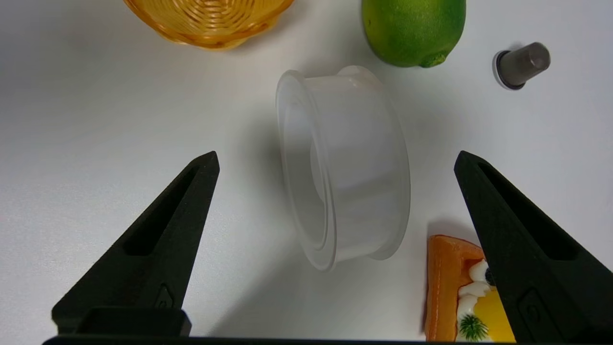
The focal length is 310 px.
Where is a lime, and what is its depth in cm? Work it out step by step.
Position in the image: (414, 29)
Edges: (365, 34), (461, 34)
Span in the image = 461 − 365 = 96 px
Real span ≈ 6.2 cm
Depth = focal length × real span ÷ span in the image = 310 × 6.2 ÷ 96 = 20.0 cm
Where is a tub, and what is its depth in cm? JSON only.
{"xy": [342, 167], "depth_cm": 12.4}
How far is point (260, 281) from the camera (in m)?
0.21
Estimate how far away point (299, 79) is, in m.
0.15
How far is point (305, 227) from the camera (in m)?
0.19
